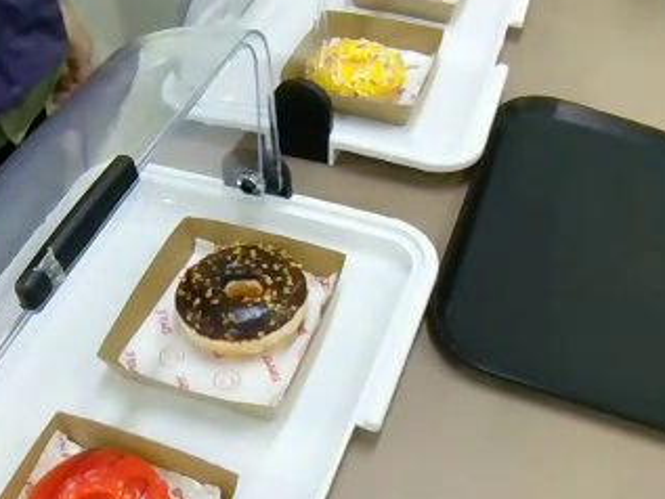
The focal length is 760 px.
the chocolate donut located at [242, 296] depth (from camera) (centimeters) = 53
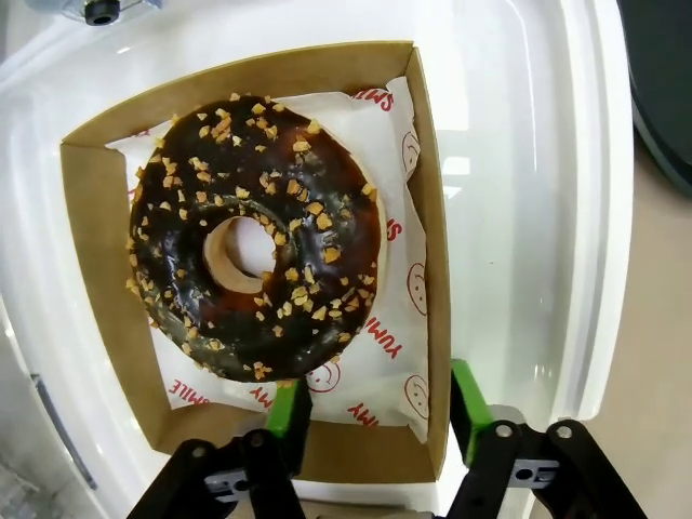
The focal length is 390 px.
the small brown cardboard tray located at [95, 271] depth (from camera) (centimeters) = 13
